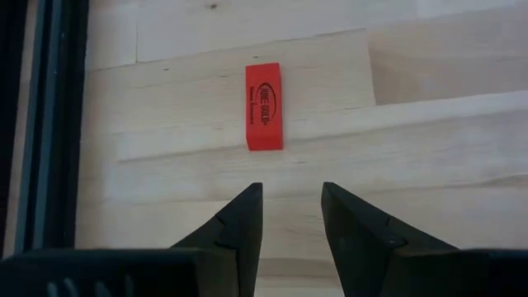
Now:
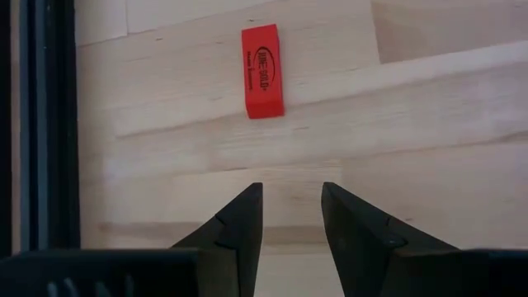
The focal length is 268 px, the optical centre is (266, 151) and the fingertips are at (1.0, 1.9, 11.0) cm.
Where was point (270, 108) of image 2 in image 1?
[270, 142]
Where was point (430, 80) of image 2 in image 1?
[422, 123]
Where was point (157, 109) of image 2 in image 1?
[160, 136]
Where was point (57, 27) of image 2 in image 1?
[69, 53]
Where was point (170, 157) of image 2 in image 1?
[169, 183]
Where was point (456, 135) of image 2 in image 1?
[447, 177]
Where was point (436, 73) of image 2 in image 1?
[428, 116]
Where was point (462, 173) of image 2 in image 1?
[452, 214]
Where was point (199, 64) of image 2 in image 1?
[203, 95]
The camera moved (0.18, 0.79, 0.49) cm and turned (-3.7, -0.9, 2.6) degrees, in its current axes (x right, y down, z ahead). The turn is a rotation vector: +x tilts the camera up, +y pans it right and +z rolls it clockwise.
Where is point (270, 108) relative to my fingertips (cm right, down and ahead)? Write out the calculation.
Same point in image 1: (270, 142)
Lens distortion: small
Corrected for the turn = (270, 142) rotated by (3.7, 0.9, -2.6) degrees = (273, 124)
Disparity in y = 124 - 108 = 16 px
Pixels from centre = 124 - 151 = -27 px
Depth = (focal length * move down - pixels from centre * move ahead) / disparity = (268 * 0.79 - (-27) * 0.49) / 16 = (211.72 - (-13.23)) / 16 = 224.95 / 16 = 14.1 cm
Right of the camera = (x - centre x) * depth / focal length = (270 - 266) * 14.1 / 268 = 0.2 cm
Down from the camera = (y - centre y) * depth / focal length = (108 - 151) * 14.1 / 268 = -2.3 cm
Offset = (right, down, depth) - fingertips = (0.2, -2.3, 14.1) - (1.0, 1.9, 11.0) = (-0.8, -4.2, 3.1) cm
Would closing now pinch that exact spot? no
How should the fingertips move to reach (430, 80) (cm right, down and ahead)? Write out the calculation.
Same point in image 1: (422, 123)
Lens distortion: small
Corrected for the turn = (422, 123) rotated by (3.7, 0.9, -2.6) degrees = (427, 98)
Disparity in y = 98 - 80 = 18 px
Pixels from centre = 98 - 151 = -53 px
Depth = (focal length * move down - pixels from centre * move ahead) / disparity = (268 * 0.79 - (-53) * 0.49) / 18 = (211.72 - (-25.97)) / 18 = 237.69 / 18 = 13.2 cm
Right of the camera = (x - centre x) * depth / focal length = (430 - 266) * 13.2 / 268 = 8.1 cm
Down from the camera = (y - centre y) * depth / focal length = (80 - 151) * 13.2 / 268 = -3.5 cm
Offset = (right, down, depth) - fingertips = (8.1, -3.5, 13.2) - (1.0, 1.9, 11.0) = (7.1, -5.4, 2.2) cm
Would closing now pinch that exact spot? no
